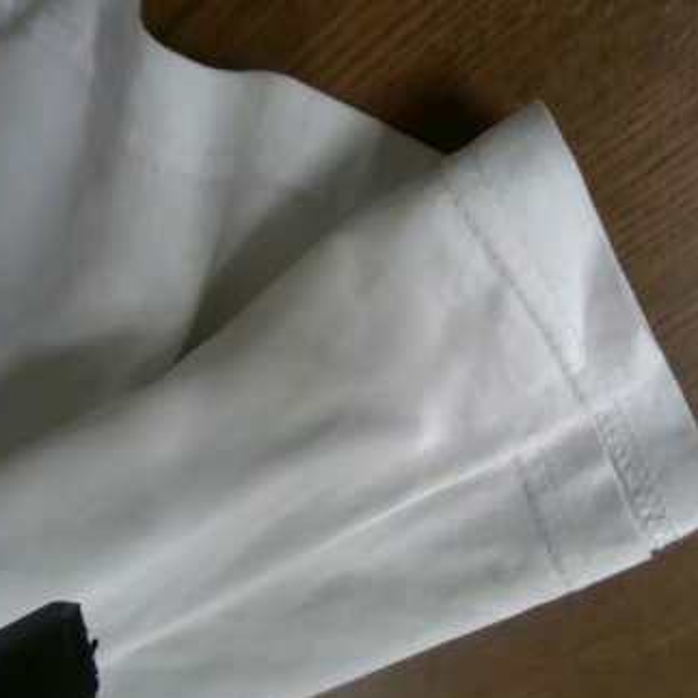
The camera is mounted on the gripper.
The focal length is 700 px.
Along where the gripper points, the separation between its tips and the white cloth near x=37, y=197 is 3.3 inches.
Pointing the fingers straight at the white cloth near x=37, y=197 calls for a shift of 3.3 inches left and 1.8 inches up.
